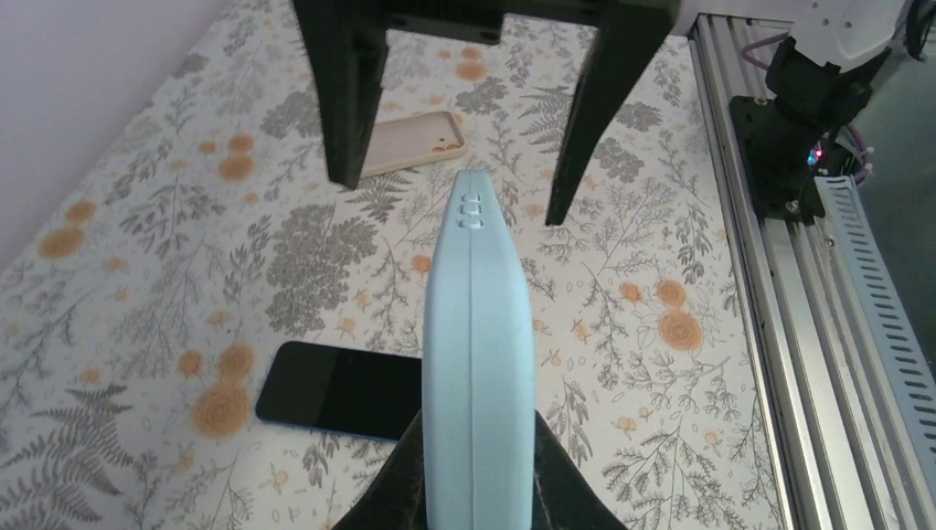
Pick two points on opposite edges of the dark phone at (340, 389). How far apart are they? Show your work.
Physical size: about 6.8 cm
Endpoints: (334, 431), (346, 349)
Size in pixels = sqrt((346 - 334)^2 + (431 - 349)^2) = 83 px
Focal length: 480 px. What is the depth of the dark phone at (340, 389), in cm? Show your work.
Distance from the camera = focal length * physical size / size in pixels = 480 * 6.8 / 83 = 39.3 cm
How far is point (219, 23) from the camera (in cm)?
70.4
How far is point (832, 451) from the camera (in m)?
0.377
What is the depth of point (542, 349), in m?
0.424
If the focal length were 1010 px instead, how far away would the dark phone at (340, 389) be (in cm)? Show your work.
Distance from the camera = focal length * physical size / size in pixels = 1010 * 6.8 / 83 = 82.7 cm
